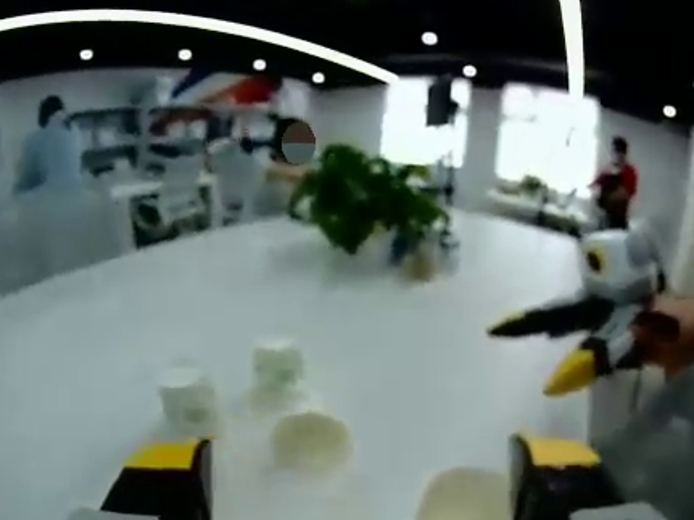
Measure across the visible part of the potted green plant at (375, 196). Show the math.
Actual size ≈ 22.9 cm
Edges: (358, 250), (387, 161)
Size in pixels = √((387 - 358)² + (250 - 161)²) = 94 px
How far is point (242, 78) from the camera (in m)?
4.810
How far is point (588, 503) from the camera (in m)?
0.059
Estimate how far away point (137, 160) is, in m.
3.886
